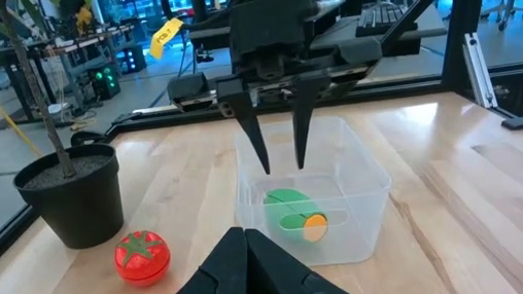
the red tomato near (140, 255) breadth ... 54 mm.
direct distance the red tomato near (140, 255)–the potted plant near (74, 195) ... 108 mm.
